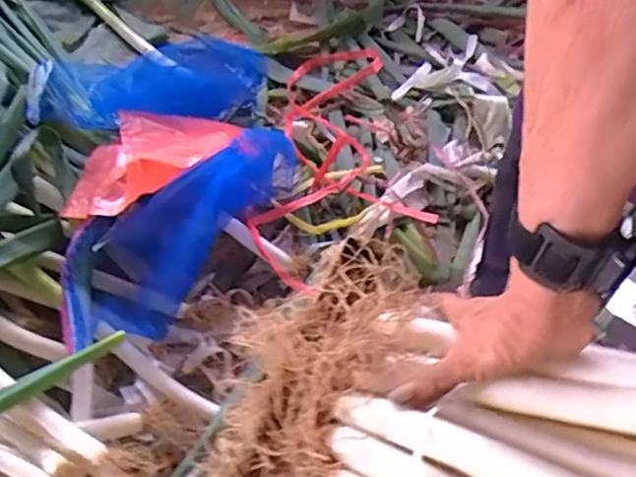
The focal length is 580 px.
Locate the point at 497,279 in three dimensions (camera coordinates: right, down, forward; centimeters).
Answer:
(23.0, 5.2, 74.9)

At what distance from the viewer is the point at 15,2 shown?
1335mm

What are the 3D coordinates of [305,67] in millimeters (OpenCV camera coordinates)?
(-24, -335, 1145)

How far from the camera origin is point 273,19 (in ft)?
4.21

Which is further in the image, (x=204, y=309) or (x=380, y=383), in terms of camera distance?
(x=204, y=309)

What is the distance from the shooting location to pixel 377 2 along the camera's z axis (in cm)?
121.6

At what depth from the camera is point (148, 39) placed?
1268mm

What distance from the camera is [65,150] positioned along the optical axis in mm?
919

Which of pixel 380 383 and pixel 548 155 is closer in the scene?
pixel 548 155

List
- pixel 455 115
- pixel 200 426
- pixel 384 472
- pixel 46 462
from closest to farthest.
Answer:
1. pixel 384 472
2. pixel 46 462
3. pixel 200 426
4. pixel 455 115

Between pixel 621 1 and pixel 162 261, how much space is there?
2.223 feet

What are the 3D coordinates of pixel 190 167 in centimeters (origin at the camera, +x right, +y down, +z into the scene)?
(-17.3, -9.7, 79.5)

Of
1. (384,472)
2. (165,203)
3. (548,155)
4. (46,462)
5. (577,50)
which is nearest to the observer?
(577,50)

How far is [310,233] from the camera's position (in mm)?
888

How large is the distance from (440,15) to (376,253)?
0.89m

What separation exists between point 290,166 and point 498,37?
1.758 ft

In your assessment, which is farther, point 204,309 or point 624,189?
point 204,309

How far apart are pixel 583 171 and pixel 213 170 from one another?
1.816 feet

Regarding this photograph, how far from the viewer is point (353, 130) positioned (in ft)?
3.32

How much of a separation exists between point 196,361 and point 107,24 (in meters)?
0.87

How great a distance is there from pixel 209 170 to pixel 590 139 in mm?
561

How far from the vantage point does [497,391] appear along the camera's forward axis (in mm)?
409

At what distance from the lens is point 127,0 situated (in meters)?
1.38
